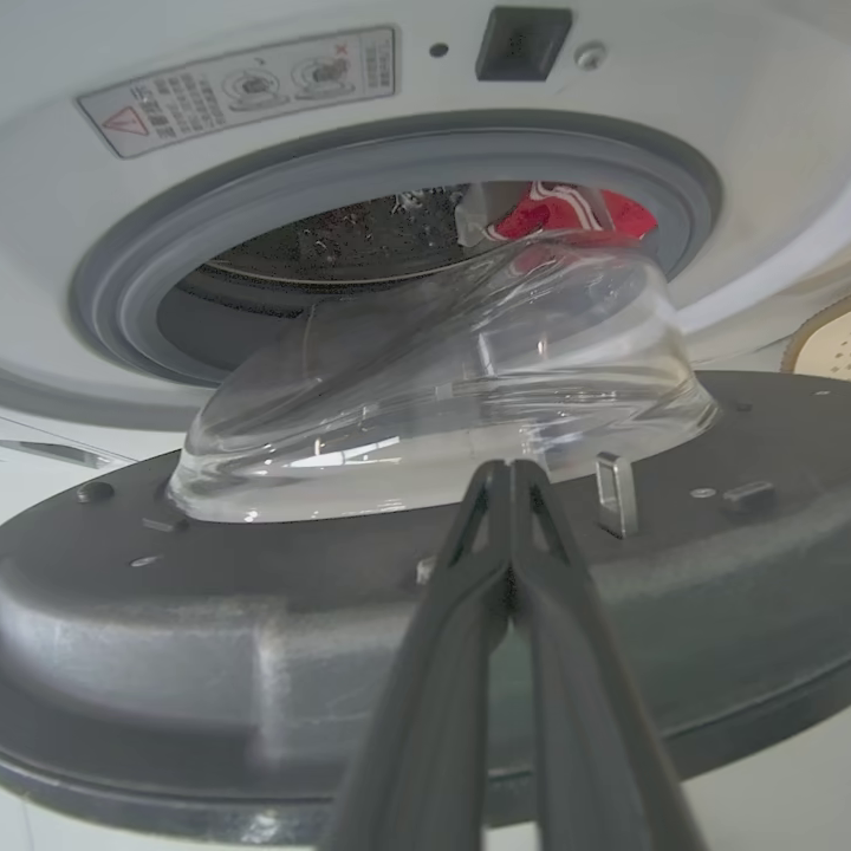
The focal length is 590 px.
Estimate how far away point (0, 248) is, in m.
0.180
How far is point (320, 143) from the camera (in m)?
0.166
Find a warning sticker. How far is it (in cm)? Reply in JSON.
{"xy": [233, 90], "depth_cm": 13.9}
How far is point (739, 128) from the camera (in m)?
0.176
